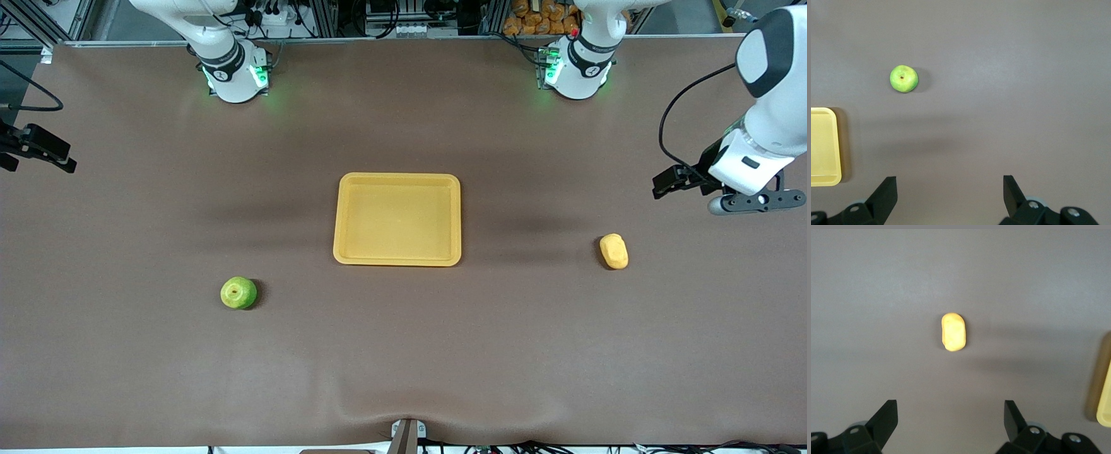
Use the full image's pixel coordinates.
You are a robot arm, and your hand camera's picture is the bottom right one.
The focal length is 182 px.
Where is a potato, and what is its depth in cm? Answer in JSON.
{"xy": [953, 331], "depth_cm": 39.5}
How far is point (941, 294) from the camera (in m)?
0.440
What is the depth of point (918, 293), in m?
0.441
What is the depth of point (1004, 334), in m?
0.452
